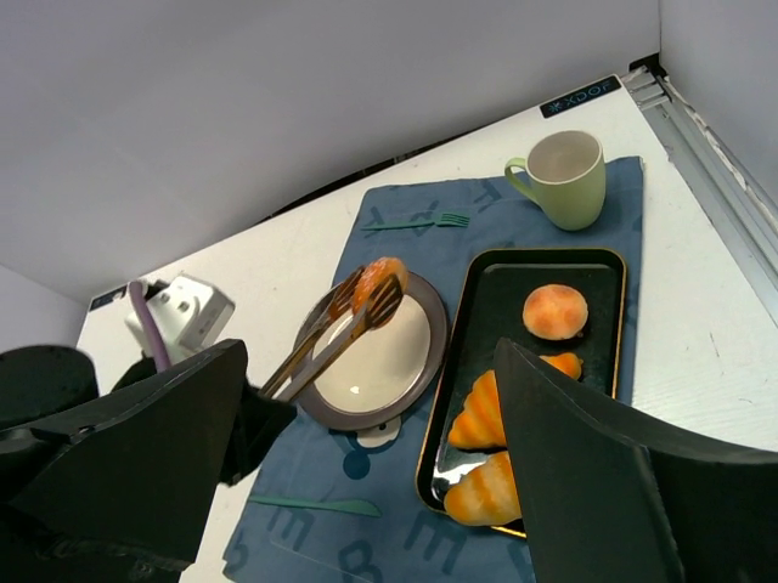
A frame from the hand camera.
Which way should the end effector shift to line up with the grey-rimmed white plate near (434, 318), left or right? Right.
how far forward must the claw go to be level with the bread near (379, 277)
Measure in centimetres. 23.6 centimetres.
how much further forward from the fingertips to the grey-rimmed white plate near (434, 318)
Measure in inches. 10.6 inches.
